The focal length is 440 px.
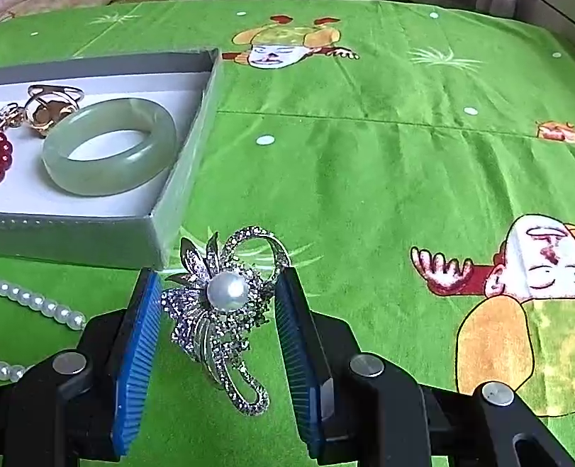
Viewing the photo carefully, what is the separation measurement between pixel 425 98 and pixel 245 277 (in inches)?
8.87

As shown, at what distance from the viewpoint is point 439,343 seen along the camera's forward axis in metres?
0.157

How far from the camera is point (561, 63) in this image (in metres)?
0.358

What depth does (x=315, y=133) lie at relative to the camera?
0.258 metres

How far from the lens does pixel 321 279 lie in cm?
18.0

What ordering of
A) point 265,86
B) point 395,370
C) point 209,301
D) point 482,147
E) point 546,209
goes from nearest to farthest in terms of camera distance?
1. point 395,370
2. point 209,301
3. point 546,209
4. point 482,147
5. point 265,86

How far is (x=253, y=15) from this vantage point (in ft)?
1.431

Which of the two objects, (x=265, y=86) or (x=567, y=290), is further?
(x=265, y=86)

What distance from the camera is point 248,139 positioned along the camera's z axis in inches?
9.97

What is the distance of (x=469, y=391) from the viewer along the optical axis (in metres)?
0.141

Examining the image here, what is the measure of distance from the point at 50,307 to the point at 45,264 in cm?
3.2

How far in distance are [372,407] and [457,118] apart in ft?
0.789

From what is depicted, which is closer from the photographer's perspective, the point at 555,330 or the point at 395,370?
the point at 395,370

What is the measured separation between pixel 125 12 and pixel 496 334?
0.538 m

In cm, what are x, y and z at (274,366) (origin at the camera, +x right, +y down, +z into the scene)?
(-0.4, 4.7, 15.2)

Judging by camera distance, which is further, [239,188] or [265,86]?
[265,86]

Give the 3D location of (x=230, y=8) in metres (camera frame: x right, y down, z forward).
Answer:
(-0.062, -0.264, 0.463)

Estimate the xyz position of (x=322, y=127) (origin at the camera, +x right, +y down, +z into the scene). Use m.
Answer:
(0.022, -0.064, 0.262)

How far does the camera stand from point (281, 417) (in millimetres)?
138

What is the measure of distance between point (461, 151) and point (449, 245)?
80 millimetres

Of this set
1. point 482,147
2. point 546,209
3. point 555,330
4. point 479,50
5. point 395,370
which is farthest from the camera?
point 479,50

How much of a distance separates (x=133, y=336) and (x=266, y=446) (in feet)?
0.217

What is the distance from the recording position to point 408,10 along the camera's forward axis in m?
0.451
